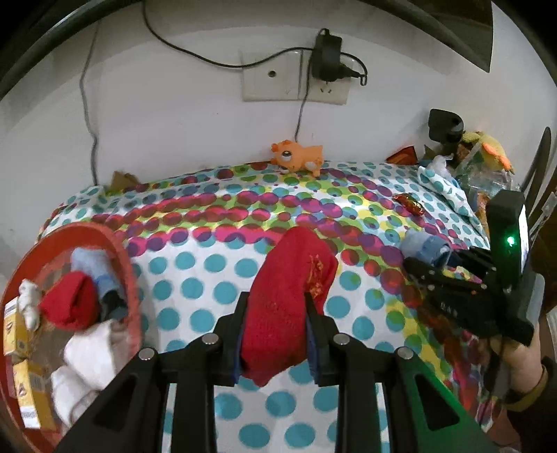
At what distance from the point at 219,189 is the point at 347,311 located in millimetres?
236

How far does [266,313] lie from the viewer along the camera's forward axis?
0.084 metres

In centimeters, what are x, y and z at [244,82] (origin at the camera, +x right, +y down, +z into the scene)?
(-4.3, -22.1, 23.7)

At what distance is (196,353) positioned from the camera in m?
0.065

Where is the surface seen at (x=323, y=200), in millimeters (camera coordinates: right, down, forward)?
(68, -57, 292)

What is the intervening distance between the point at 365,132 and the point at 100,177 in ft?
1.626

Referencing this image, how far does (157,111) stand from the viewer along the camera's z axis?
0.780 feet

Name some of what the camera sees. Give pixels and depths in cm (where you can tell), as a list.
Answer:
- red round basket [130, 278]: 15.7 cm
- pale blue sock [88, 260]
- rolled red sock [288, 296]: 9.0 cm
- worktop [195, 278]: 20.5 cm

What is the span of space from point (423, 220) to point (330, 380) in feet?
1.029

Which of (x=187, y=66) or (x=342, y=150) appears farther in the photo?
(x=342, y=150)

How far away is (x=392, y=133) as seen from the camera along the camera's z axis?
13.45 inches

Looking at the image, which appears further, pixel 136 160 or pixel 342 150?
pixel 342 150

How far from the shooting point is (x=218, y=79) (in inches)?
8.96

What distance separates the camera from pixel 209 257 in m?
0.223

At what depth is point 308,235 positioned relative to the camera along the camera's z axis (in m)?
0.126

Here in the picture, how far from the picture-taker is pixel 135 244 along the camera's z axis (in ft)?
0.747

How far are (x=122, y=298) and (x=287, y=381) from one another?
0.545 feet

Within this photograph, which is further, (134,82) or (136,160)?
(136,160)
